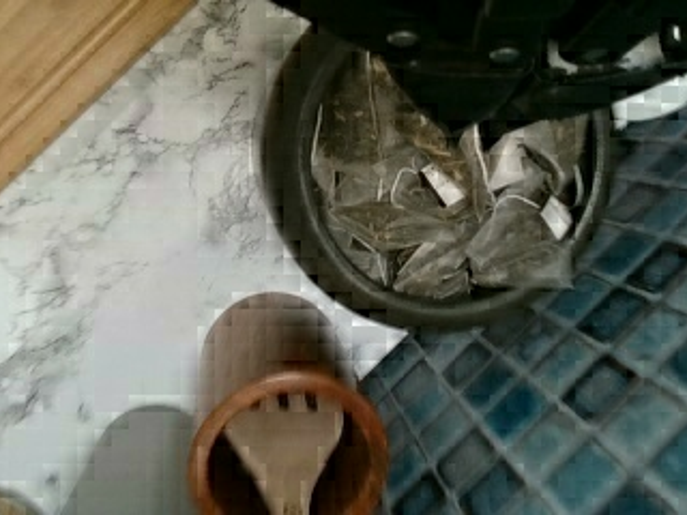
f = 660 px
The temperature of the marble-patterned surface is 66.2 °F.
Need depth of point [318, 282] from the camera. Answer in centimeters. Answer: Around 29.2 centimeters
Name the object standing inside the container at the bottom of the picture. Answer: A wooden fork-like utensil
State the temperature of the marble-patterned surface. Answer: 66.2 °F
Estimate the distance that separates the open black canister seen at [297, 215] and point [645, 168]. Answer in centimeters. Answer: Around 23.6 centimeters
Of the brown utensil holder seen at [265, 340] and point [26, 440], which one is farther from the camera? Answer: Point [26, 440]
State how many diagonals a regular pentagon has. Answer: A regular pentagon has five diagonals.
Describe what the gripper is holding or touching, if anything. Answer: The dark gripper is over the round dark container at the top, but it's not clear whether it is touching or holding anything.
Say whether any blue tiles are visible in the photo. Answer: Yes, there are blue tiles.
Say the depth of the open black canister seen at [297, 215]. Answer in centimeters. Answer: Around 27.6 centimeters
